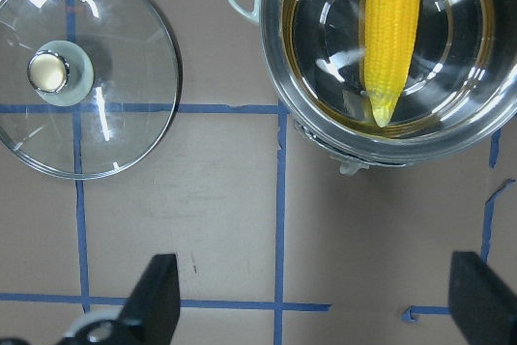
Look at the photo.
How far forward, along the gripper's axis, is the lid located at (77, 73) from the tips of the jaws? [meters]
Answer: About 0.323 m
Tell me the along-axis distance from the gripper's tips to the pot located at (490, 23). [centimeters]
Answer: About 27.3 cm
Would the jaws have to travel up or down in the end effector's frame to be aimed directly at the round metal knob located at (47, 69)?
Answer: Up
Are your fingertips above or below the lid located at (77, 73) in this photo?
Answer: Below
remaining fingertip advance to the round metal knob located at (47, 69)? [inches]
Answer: About 12.0 in
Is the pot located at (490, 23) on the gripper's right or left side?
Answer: Right
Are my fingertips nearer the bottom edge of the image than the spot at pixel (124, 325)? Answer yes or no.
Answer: No
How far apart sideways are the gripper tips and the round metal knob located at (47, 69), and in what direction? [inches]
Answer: Left by 9.8 in
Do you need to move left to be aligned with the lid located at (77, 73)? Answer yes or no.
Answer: Yes
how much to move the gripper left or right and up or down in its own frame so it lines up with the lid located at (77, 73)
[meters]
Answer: Left by 0.230 m, up by 0.057 m
